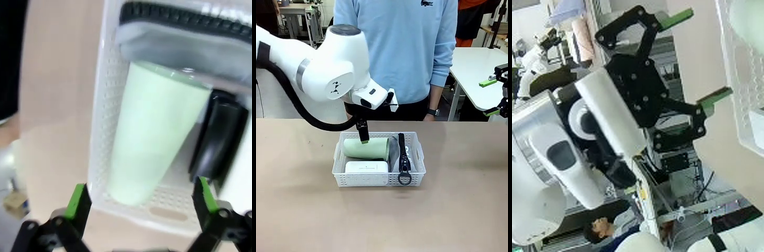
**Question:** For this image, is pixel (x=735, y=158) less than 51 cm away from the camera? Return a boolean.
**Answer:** false

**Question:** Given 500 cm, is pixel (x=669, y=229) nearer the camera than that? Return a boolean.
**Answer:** true

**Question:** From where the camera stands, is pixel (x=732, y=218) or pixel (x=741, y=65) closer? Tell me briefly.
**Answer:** Pixel (x=741, y=65), by the look of it.

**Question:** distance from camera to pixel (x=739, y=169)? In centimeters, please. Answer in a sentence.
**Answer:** It's roughly 85.0 cm from the lens.

